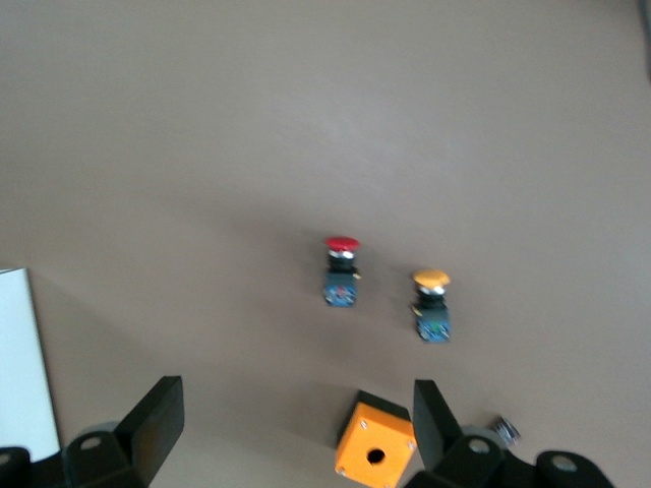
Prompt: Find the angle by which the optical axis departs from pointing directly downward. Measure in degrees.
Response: ~9 deg

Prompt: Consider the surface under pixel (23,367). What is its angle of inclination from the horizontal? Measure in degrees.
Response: ~87 deg

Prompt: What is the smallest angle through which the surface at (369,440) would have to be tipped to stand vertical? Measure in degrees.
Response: ~86 deg

